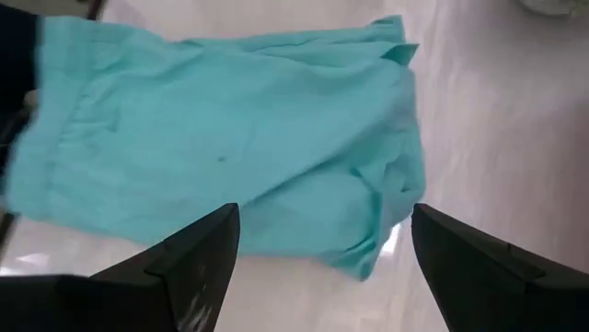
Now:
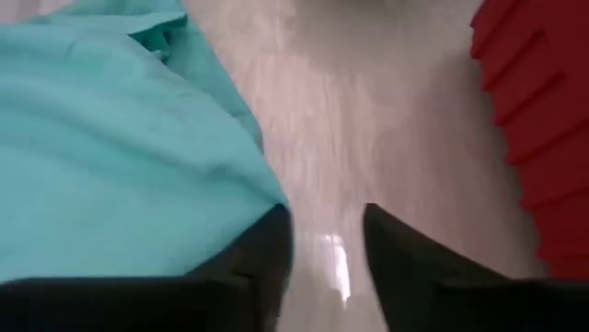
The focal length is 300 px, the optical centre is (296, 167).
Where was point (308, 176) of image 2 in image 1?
[451, 163]
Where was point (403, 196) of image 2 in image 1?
[517, 193]
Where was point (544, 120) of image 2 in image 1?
out of view
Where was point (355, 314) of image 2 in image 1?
hidden
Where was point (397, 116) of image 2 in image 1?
[531, 133]
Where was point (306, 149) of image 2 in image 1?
[454, 143]
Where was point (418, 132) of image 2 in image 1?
[544, 149]
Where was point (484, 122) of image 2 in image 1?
out of view
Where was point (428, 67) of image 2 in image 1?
[573, 95]
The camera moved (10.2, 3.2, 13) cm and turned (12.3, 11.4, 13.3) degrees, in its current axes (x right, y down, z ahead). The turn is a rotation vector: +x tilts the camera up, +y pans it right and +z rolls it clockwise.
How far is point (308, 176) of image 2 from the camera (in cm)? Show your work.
Match in image 1: (451, 163)
Lens distortion: small
Without the rotation = (451, 163) rotated by (-12.3, -11.4, -13.3) degrees = (385, 199)
Shift in x = 385 − 308 = 77 px
Pixels from centre = 385 − 296 = 89 px
Depth = (focal length × move right − pixels from centre × move ahead) ÷ shift = (300 × 10.2 − 89 × 13) ÷ 77 = (3060 − 1157) ÷ 77 = 1903 ÷ 77 = 24.7 cm
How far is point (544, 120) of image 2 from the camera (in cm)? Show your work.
Match in image 1: out of view, so can't triangulate
Depth ≈ 19.1 cm
